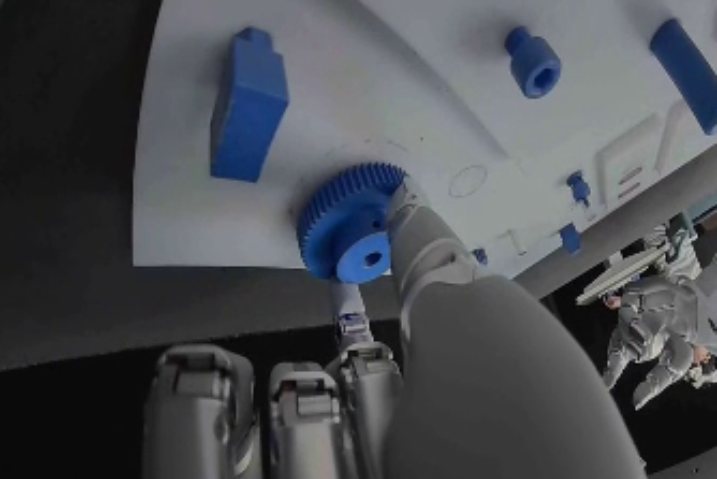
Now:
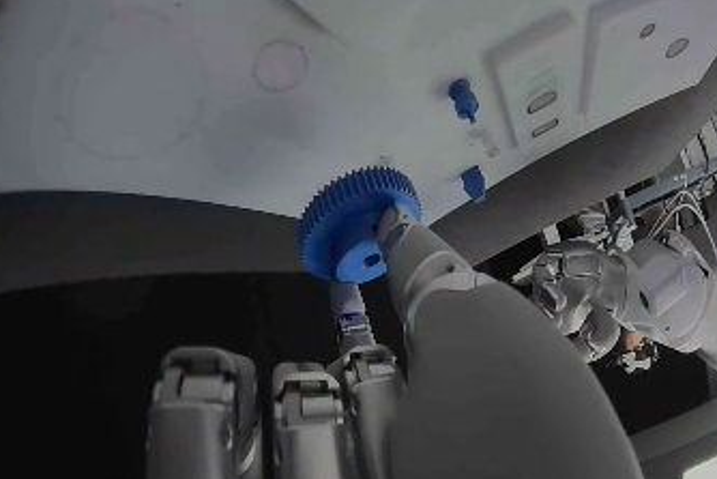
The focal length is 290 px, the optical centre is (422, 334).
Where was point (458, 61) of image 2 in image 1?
[578, 161]
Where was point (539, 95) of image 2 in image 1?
[629, 171]
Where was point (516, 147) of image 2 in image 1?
[604, 204]
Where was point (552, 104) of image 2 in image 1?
[637, 174]
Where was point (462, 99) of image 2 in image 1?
[579, 188]
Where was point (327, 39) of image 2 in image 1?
[501, 161]
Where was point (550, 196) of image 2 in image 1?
[622, 230]
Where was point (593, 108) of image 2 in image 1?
[667, 167]
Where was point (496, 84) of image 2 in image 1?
[600, 170]
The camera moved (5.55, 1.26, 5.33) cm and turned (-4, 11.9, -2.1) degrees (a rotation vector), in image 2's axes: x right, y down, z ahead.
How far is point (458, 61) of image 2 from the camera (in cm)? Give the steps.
Same point in image 1: (578, 161)
Lens distortion: too large to triangulate
Depth by eye ≈ 13.0 cm
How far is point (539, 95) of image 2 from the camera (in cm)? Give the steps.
Same point in image 1: (629, 171)
Lens distortion: too large to triangulate
Depth by eye ≈ 16.4 cm
